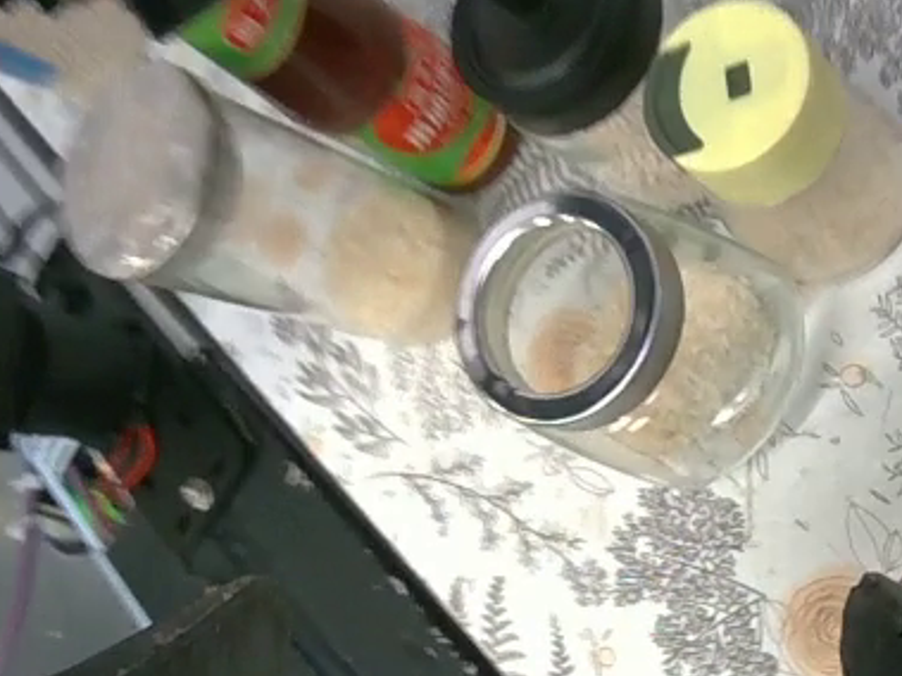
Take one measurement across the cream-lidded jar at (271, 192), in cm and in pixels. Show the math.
Real size ≈ 6.0 cm
Edges: (240, 304), (289, 130)
Apparent size = sqrt((289 - 240)^2 + (304 - 130)^2) = 181 px
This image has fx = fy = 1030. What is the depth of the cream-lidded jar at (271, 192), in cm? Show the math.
Depth = focal length * real size / apparent size = 1030 * 6.0 / 181 = 34.1 cm
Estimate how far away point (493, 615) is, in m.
0.422
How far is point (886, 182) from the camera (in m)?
0.314
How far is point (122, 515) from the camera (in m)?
0.535
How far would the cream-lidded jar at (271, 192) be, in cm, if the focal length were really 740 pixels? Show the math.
Depth = focal length * real size / apparent size = 740 * 6.0 / 181 = 24.5 cm
